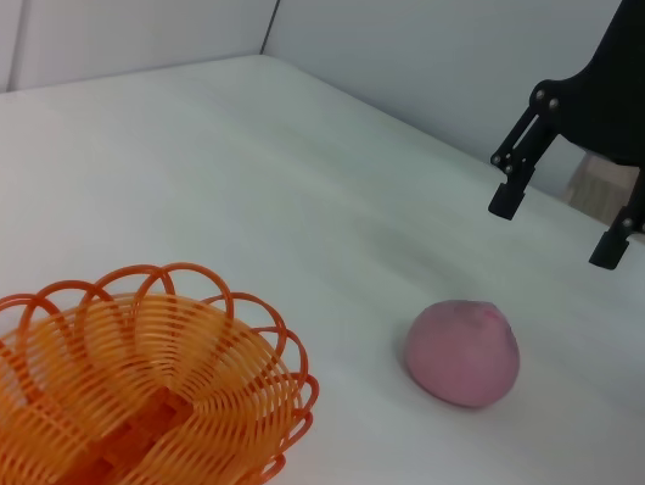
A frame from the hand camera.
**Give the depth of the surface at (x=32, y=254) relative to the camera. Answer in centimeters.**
~39.7 centimeters

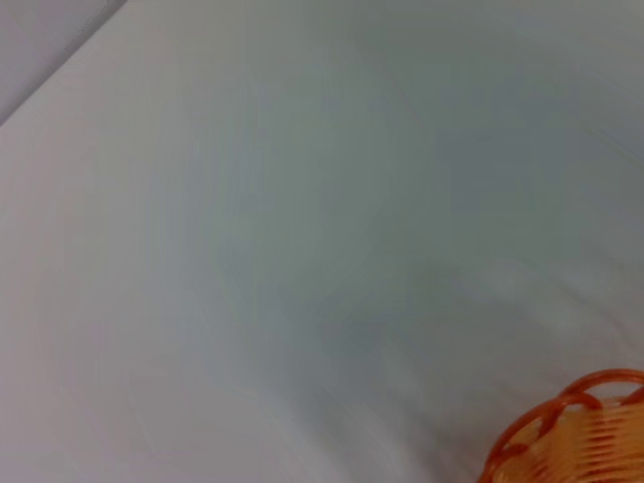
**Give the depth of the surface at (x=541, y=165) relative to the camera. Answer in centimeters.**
~25.4 centimeters

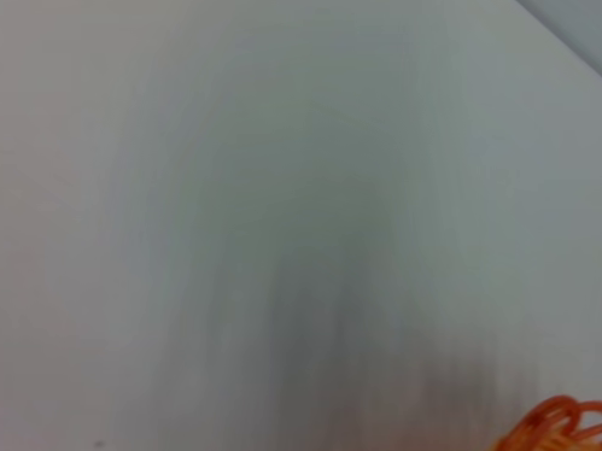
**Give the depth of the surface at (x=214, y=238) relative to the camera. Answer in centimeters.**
~22.9 centimeters

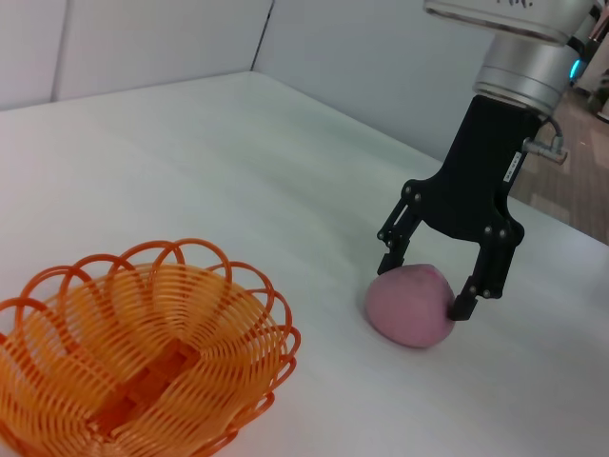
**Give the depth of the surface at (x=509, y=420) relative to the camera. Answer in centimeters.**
~39.1 centimeters

